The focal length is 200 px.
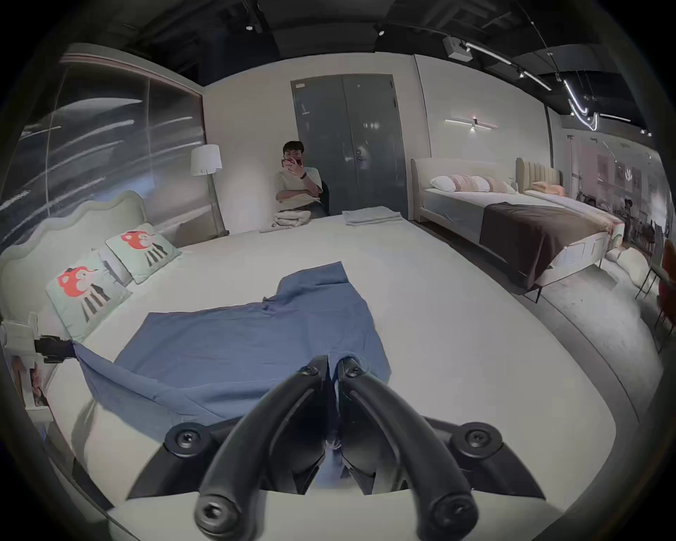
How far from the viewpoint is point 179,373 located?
26.3 centimetres

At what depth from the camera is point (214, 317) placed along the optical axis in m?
0.416

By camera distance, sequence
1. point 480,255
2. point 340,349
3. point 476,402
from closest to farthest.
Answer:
point 476,402 → point 340,349 → point 480,255

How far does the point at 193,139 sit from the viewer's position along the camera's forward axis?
183.2 centimetres

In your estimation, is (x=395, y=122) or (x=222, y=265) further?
(x=395, y=122)

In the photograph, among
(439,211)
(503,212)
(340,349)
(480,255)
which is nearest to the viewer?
(340,349)

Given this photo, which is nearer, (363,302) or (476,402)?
(476,402)

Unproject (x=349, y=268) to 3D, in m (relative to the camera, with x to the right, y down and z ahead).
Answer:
(0.031, -0.009, 0.559)

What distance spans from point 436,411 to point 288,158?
1.893 m

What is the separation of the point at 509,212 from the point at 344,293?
4.754 ft

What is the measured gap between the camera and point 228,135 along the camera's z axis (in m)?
2.139

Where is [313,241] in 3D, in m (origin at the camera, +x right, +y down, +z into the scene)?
(-0.105, -0.129, 0.831)

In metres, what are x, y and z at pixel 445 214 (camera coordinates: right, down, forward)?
(1.215, -0.647, 1.992)

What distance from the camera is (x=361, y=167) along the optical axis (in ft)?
8.344

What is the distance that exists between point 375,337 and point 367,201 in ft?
8.931

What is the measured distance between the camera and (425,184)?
7.993 ft

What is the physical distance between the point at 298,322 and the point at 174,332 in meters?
0.330

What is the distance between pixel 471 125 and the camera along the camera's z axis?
7.140ft

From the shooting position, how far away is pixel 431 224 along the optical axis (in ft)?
8.601

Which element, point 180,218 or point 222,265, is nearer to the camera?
point 222,265

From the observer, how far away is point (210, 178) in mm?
2282

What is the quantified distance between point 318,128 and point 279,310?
2747mm

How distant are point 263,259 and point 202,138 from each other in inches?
112.23
